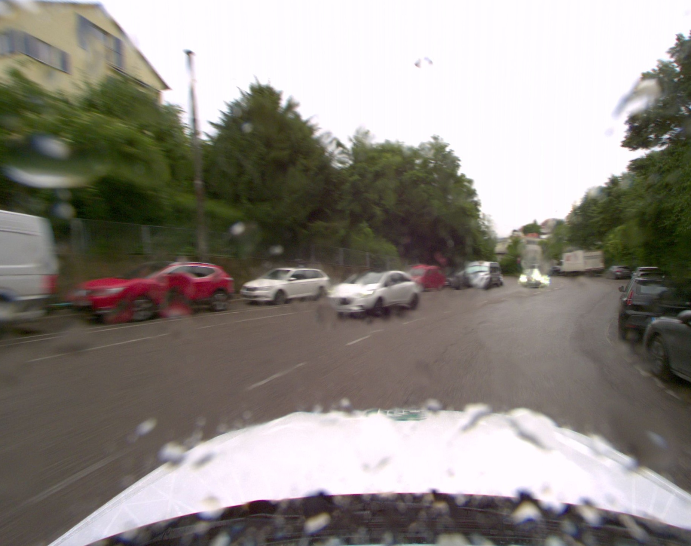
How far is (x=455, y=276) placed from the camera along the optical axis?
88.6 feet

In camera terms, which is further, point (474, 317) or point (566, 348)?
point (474, 317)

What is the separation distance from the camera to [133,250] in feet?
49.8

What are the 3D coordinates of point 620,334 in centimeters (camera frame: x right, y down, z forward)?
(648, 142, 780)

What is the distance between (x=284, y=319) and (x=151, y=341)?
135 inches

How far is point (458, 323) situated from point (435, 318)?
3.04ft

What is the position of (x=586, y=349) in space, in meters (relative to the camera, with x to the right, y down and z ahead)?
(4.67, 1.46, 6.50)

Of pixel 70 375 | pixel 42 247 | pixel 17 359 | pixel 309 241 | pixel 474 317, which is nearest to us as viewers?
pixel 70 375

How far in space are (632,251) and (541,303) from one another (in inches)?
1462

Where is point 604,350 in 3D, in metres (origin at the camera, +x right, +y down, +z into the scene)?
(5.05, 1.49, 6.48)

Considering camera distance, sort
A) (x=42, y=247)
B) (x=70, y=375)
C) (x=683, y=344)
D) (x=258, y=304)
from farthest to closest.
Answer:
(x=258, y=304), (x=42, y=247), (x=70, y=375), (x=683, y=344)

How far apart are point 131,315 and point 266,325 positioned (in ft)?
11.9

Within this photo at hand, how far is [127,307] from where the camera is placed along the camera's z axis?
10.2 metres

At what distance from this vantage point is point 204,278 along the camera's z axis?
39.9 ft

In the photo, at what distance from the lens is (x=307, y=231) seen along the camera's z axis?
64.9 feet

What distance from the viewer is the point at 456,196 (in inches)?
1431

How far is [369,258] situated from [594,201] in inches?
2306

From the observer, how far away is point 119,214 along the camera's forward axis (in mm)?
16421

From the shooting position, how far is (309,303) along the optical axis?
15142 mm

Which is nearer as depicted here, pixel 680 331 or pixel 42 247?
pixel 680 331

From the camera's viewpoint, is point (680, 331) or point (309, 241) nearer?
point (680, 331)

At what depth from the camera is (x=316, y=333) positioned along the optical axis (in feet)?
27.7

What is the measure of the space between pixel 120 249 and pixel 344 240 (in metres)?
13.8
